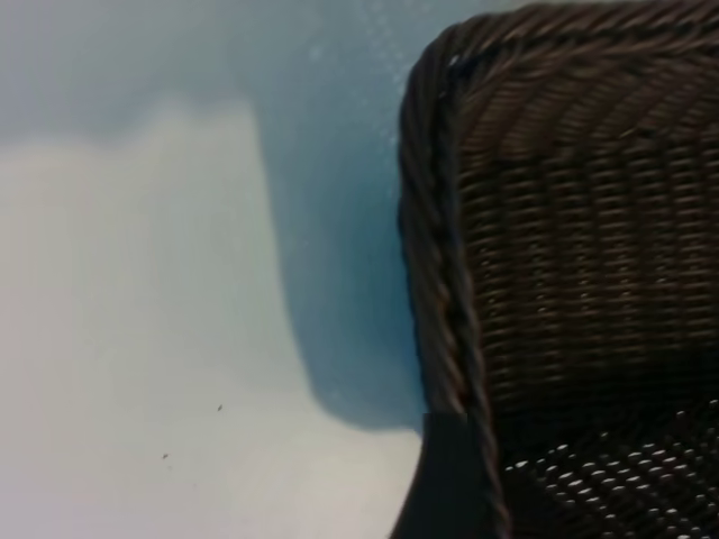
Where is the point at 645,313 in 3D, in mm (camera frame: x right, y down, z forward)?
(130, 28, 273)

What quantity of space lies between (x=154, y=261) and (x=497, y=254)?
14.1cm

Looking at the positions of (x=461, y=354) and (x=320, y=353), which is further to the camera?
(x=320, y=353)

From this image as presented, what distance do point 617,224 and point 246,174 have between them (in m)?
0.167

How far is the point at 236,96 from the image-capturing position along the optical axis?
0.770ft

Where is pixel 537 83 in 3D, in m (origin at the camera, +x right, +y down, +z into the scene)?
(0.055, -0.055, 0.187)

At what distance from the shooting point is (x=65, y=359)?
0.217 meters

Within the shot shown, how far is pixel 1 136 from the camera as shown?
21.0cm

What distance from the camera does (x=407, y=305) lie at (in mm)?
258

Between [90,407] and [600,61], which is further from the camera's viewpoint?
[90,407]

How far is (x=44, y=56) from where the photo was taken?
21.4 centimetres

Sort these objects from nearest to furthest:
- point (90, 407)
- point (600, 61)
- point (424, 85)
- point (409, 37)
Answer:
point (424, 85) → point (600, 61) → point (90, 407) → point (409, 37)

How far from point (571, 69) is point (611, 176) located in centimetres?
9.7

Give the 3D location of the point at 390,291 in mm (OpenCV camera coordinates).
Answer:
(10, 16, 256)

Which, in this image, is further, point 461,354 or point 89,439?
point 89,439

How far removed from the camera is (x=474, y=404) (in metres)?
0.162

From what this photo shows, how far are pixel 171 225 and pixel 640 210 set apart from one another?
207mm

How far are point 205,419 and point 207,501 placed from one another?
33 mm

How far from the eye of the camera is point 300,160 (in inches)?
9.56

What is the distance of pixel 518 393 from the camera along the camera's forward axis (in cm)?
25.8

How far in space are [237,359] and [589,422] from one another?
0.160 meters

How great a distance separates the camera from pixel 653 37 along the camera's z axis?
16.9 centimetres

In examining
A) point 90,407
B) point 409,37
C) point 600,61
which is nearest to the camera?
point 600,61
